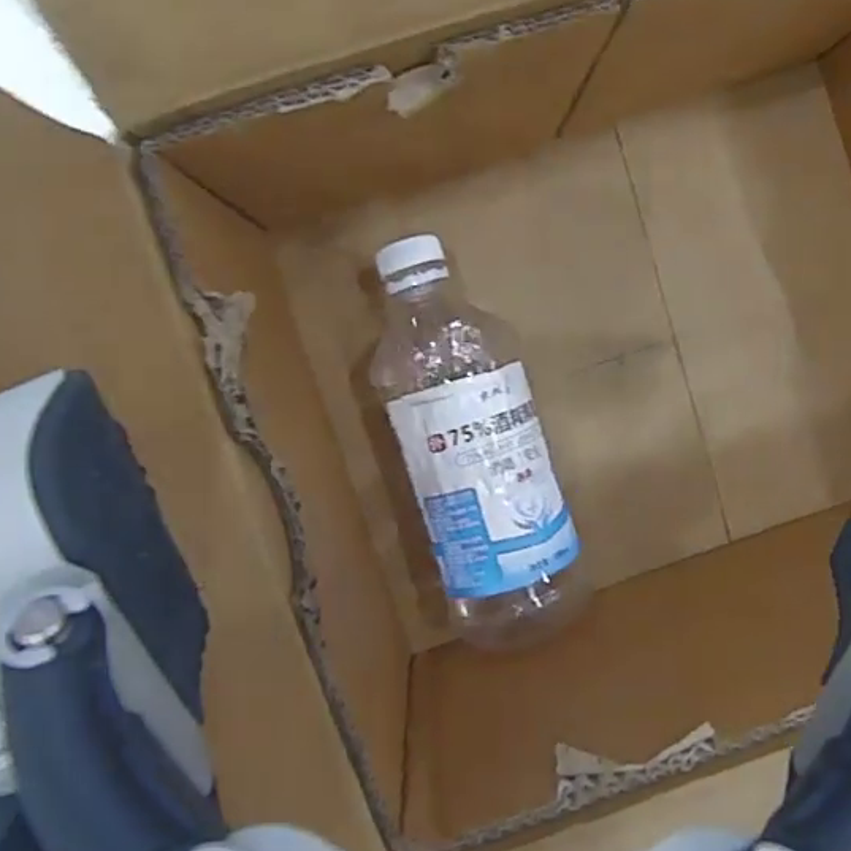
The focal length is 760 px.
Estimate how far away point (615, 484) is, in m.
0.388
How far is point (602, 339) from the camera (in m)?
0.383
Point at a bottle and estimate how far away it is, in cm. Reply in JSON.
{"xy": [450, 382], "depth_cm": 31.8}
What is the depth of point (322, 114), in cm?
22.9
